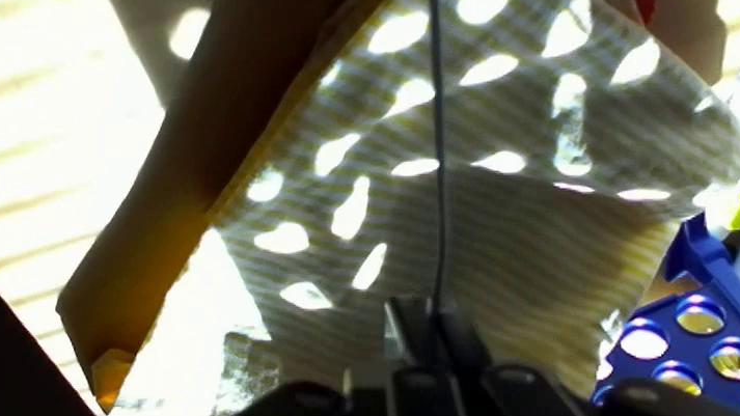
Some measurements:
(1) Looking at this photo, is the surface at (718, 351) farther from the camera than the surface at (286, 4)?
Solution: Yes
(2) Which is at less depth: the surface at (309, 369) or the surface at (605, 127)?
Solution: The surface at (605, 127)
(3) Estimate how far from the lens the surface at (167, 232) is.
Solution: 364 millimetres
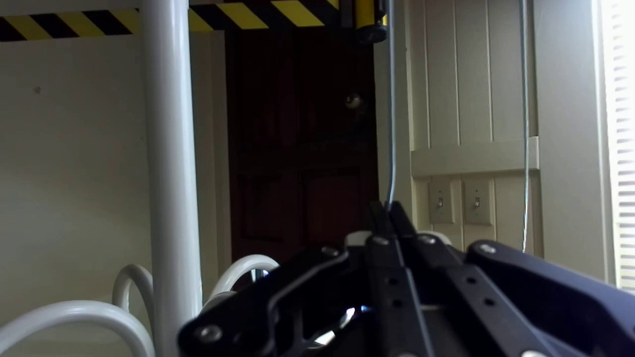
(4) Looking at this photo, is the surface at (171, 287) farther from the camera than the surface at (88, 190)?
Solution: No
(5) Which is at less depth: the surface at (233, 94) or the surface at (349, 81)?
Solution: The surface at (349, 81)
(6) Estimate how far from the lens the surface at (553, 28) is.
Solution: 844 millimetres
